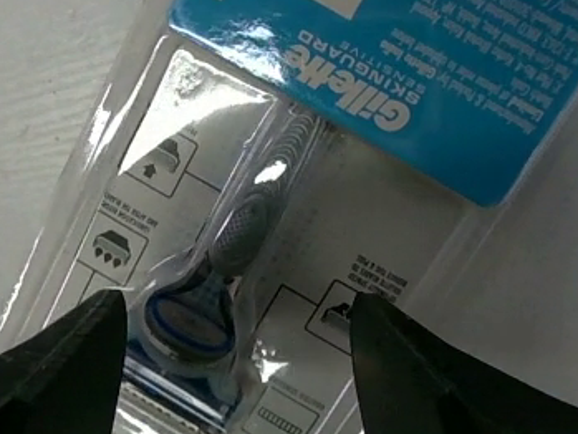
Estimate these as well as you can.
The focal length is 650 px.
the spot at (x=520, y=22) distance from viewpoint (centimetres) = 12.9
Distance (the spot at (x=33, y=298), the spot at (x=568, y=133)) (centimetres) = 14.3
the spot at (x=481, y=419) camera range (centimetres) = 7.5
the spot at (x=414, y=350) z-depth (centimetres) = 10.4
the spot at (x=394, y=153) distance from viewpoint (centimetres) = 13.7
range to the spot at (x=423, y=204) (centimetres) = 16.1
